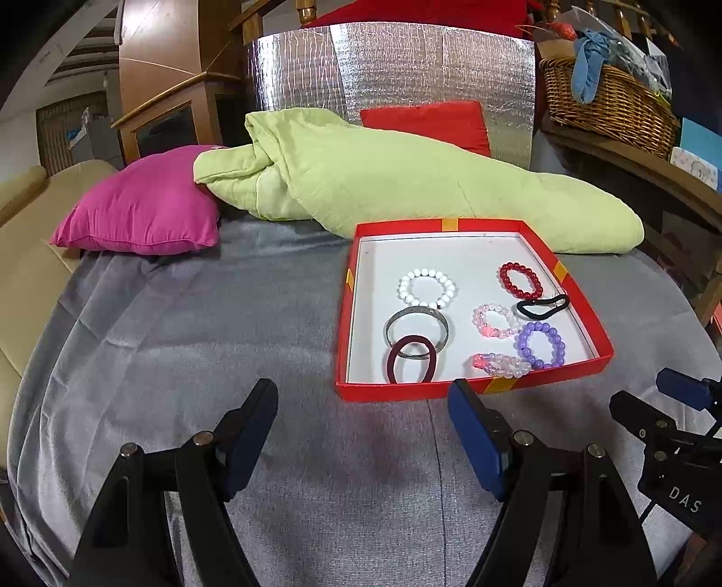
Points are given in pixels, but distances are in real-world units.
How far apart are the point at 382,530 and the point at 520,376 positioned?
147mm

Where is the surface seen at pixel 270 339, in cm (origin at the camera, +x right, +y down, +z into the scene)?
(-9.5, 3.1, 28.2)

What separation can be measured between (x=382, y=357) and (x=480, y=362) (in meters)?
0.090

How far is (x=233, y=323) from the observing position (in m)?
0.305

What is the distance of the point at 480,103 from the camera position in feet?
2.259

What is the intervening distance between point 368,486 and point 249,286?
30.3 centimetres

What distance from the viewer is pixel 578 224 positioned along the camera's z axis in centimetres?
34.4

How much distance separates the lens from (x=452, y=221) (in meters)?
0.382

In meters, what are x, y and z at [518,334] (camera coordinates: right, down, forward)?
(0.158, 0.024, 0.247)

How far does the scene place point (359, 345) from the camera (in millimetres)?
268

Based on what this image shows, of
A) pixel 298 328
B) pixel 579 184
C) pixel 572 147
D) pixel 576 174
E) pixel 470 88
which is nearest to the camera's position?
pixel 298 328

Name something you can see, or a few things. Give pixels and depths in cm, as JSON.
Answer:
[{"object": "grey cloth cover", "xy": [190, 361], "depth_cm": 25.9}]

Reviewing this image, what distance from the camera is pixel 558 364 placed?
0.211m

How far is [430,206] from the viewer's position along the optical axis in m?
0.377

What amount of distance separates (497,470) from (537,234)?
1.380ft

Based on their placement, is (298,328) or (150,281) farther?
(150,281)

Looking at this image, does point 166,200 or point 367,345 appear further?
point 166,200

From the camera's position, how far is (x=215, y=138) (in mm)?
638
